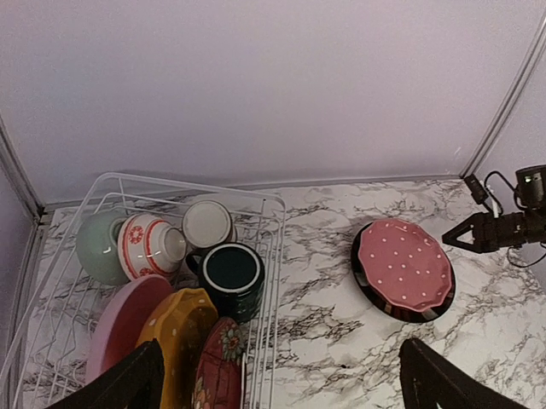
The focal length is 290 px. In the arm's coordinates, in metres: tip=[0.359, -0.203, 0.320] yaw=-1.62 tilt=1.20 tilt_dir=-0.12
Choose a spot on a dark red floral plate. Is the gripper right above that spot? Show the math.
Dark red floral plate: at (220, 366)
Where the gripper would land: below the image
Error right in the image ≈ -0.029 m
Error up in the image ≈ 0.041 m
Image right, in the arm's axes = (cos(yaw), sin(yaw)) = (cos(-1.62), sin(-1.62)) = (-0.049, -0.999)
Image up, in the arm's axes = (-sin(yaw), cos(yaw)) = (0.999, -0.049)
Move = error right × image right + error up × image up = -0.029 × (-0.049, -0.999) + 0.041 × (0.999, -0.049) = (0.042, 0.027) m
Goal = tip + move = (0.359, -0.203) + (0.042, 0.027) = (0.401, -0.176) m
Distance to move = √(0.042² + 0.027²) = 0.050 m
Lined up (within 0.02 m)? 0.050 ≥ 0.02, so no
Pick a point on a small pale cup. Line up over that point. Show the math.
Small pale cup: at (208, 223)
Where the gripper would land: below the image
Error right in the image ≈ -0.064 m
Error up in the image ≈ 0.221 m
Image right, in the arm's axes = (cos(yaw), sin(yaw)) = (cos(-1.62), sin(-1.62)) = (-0.049, -0.999)
Image up, in the arm's axes = (-sin(yaw), cos(yaw)) = (0.999, -0.049)
Move = error right × image right + error up × image up = -0.064 × (-0.049, -0.999) + 0.221 × (0.999, -0.049) = (0.224, 0.053) m
Goal = tip + move = (0.359, -0.203) + (0.224, 0.053) = (0.583, -0.150) m
Distance to move = √(0.224² + 0.053²) = 0.230 m
Lined up already (within 0.02 m)? 0.230 ≥ 0.02, so no
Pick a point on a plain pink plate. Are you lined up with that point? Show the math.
Plain pink plate: at (124, 319)
Where the gripper would land: below the image
Error right in the image ≈ -0.106 m
Error up in the image ≈ 0.047 m
Image right, in the arm's axes = (cos(yaw), sin(yaw)) = (cos(-1.62), sin(-1.62)) = (-0.049, -0.999)
Image up, in the arm's axes = (-sin(yaw), cos(yaw)) = (0.999, -0.049)
Move = error right × image right + error up × image up = -0.106 × (-0.049, -0.999) + 0.047 × (0.999, -0.049) = (0.052, 0.104) m
Goal = tip + move = (0.359, -0.203) + (0.052, 0.104) = (0.411, -0.099) m
Distance to move = √(0.052² + 0.104²) = 0.116 m
Lined up (within 0.02 m)? 0.116 ≥ 0.02, so no
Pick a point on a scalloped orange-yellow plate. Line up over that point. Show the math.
Scalloped orange-yellow plate: at (179, 332)
Where the gripper would land: below the image
Error right in the image ≈ -0.066 m
Error up in the image ≈ 0.055 m
Image right, in the arm's axes = (cos(yaw), sin(yaw)) = (cos(-1.62), sin(-1.62)) = (-0.049, -0.999)
Image up, in the arm's axes = (-sin(yaw), cos(yaw)) = (0.999, -0.049)
Move = error right × image right + error up × image up = -0.066 × (-0.049, -0.999) + 0.055 × (0.999, -0.049) = (0.058, 0.063) m
Goal = tip + move = (0.359, -0.203) + (0.058, 0.063) = (0.417, -0.140) m
Distance to move = √(0.058² + 0.063²) = 0.086 m
Lined up already (within 0.02 m)? 0.086 ≥ 0.02, so no
